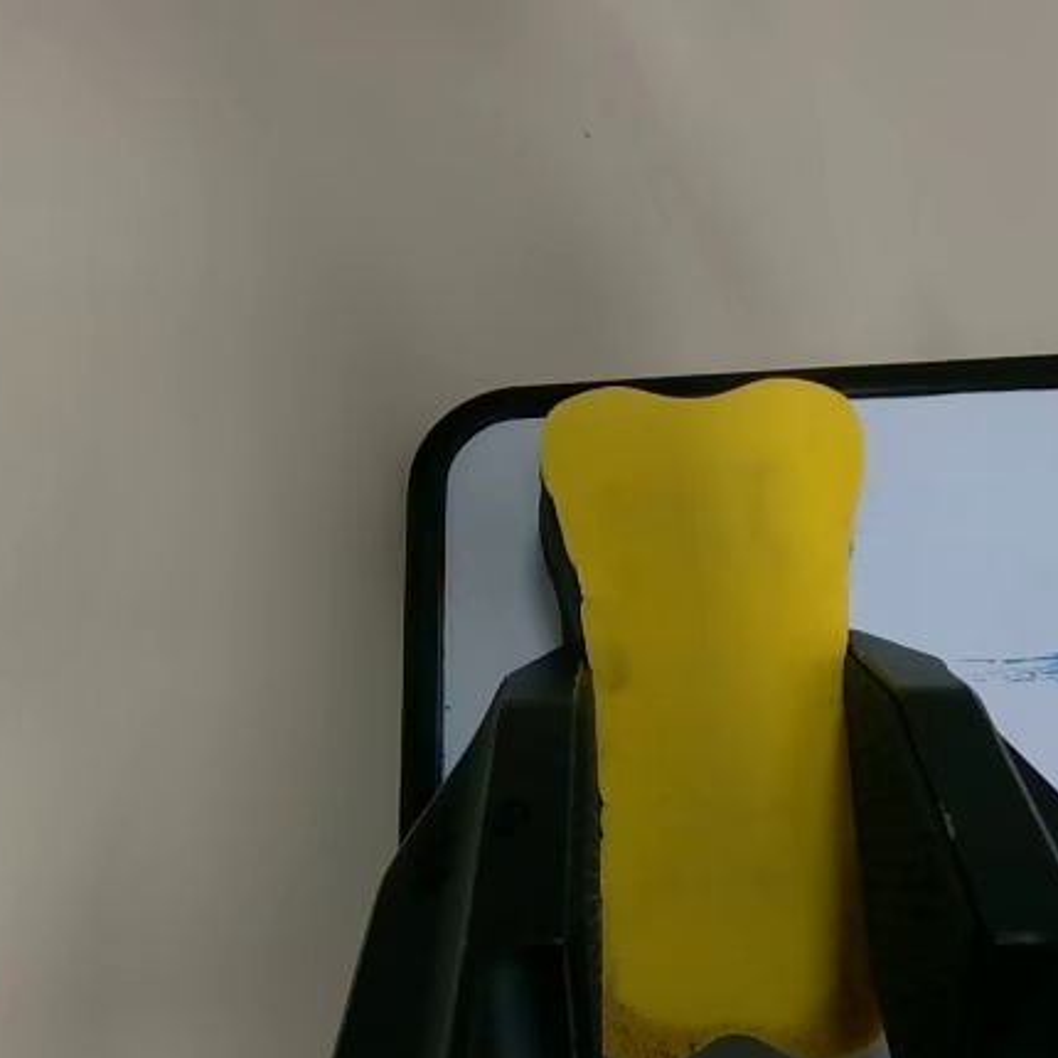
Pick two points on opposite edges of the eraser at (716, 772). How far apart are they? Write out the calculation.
True size ≈ 6.1 cm
Edge pixels: (701, 399), (727, 1034)
Apparent size = √((727 − 701)² + (1034 − 399)²) = 636 px
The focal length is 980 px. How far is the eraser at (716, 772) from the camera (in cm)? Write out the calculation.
Depth = focal length × true size ÷ apparent size = 980 × 6.1 ÷ 636 = 9.4 cm
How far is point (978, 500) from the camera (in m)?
0.115
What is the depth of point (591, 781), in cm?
8.1
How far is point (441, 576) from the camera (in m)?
0.111
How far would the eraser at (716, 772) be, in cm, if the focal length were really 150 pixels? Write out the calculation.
Depth = focal length × true size ÷ apparent size = 150 × 6.1 ÷ 636 = 1.4 cm
